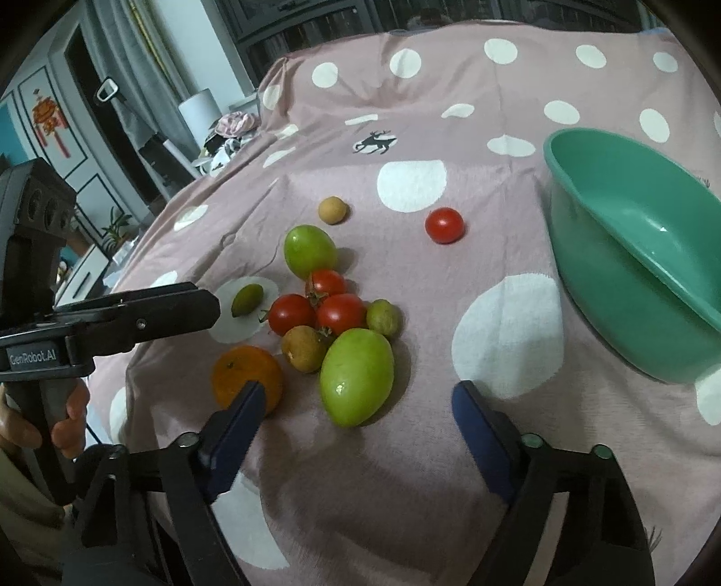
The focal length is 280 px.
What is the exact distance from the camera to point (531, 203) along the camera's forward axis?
16.2 cm

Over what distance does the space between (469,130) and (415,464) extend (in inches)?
16.86

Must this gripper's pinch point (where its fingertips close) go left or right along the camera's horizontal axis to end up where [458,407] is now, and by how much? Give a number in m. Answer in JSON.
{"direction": "right", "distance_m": 0.038}

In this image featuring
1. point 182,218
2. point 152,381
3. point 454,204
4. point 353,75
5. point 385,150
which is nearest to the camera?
point 152,381

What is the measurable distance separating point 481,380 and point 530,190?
15.6 centimetres

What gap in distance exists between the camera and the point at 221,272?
23.5 cm

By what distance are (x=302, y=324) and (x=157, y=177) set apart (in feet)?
5.189

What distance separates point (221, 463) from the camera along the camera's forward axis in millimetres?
65

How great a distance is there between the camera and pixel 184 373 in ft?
0.590

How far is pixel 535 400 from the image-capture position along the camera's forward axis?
3.59 inches

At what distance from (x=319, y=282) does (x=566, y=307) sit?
0.518 ft

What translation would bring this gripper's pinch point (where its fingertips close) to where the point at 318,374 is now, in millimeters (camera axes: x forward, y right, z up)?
(30, -24, -2)

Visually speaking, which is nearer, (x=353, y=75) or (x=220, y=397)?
(x=220, y=397)

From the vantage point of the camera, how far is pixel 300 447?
0.124 m

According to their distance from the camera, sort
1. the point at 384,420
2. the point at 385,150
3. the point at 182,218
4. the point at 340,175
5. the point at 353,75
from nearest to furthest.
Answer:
the point at 384,420
the point at 340,175
the point at 385,150
the point at 182,218
the point at 353,75

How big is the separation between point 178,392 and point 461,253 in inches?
8.94

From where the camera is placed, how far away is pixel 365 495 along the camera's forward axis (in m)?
0.093

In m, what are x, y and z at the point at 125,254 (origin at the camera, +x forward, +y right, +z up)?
(0.760, -0.872, 0.204)

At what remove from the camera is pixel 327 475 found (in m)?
0.104

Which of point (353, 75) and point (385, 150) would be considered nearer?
point (385, 150)

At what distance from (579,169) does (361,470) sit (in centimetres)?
25.7

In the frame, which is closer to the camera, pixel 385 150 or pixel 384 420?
pixel 384 420

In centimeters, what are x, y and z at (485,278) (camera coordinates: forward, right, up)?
(15.4, 7.7, 1.8)

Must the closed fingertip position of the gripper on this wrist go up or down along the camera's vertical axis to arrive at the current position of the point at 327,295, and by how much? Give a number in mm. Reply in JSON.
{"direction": "up", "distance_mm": 44}

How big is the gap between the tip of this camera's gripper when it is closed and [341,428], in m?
0.025

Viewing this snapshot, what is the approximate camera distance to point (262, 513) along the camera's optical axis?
0.329ft

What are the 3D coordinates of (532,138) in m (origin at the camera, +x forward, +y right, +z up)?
(0.281, 0.246, 0.240)
